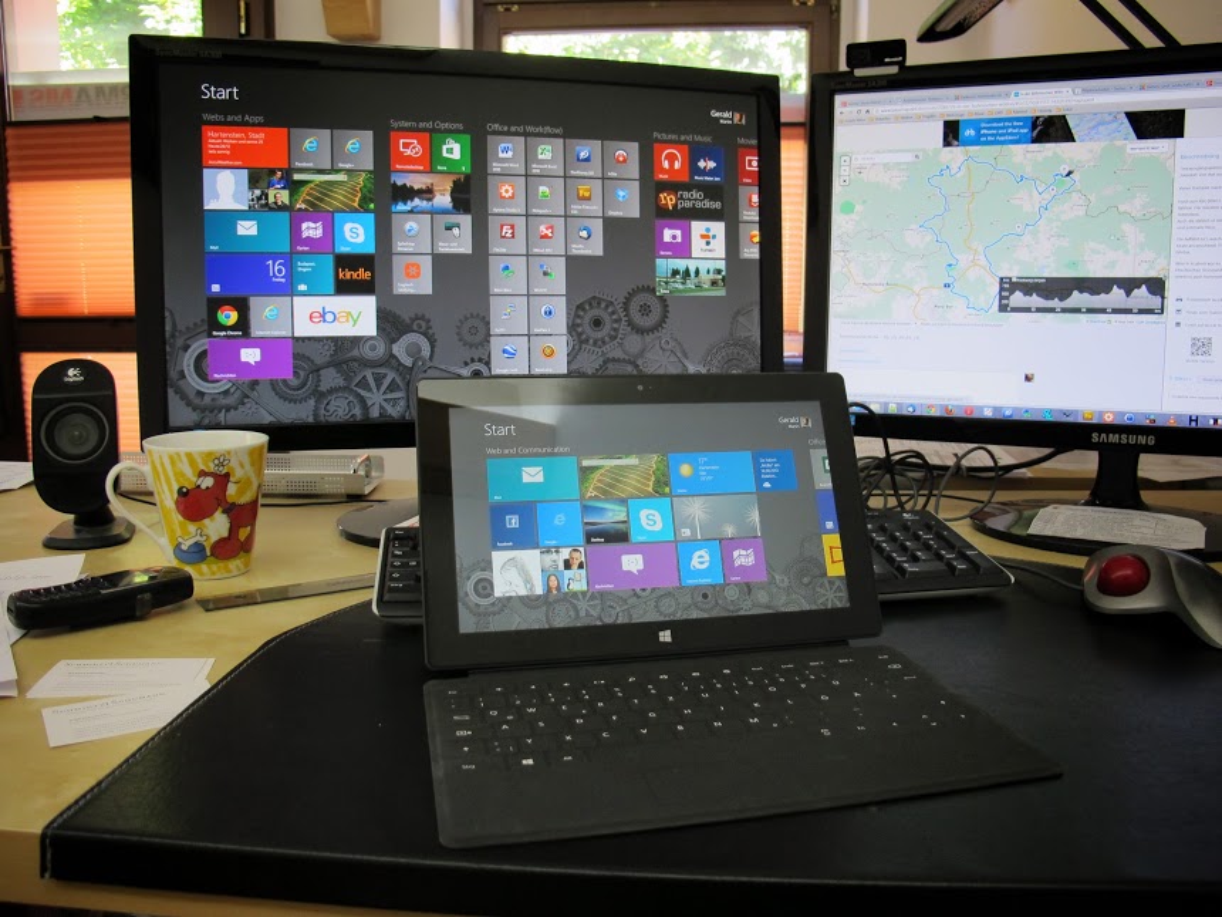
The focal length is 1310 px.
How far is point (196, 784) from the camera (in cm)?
66.7
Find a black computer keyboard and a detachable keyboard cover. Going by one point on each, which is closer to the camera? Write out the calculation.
Black computer keyboard: at (891, 543), depth ~ 100.6 cm
Detachable keyboard cover: at (698, 757), depth ~ 69.1 cm
Depths: 69.1 < 100.6
Answer: detachable keyboard cover
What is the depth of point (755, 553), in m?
0.847
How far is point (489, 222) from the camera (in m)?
1.122
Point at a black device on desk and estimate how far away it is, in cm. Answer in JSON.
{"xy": [662, 612], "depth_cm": 82.6}
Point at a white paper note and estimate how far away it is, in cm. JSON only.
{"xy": [118, 677], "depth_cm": 80.3}
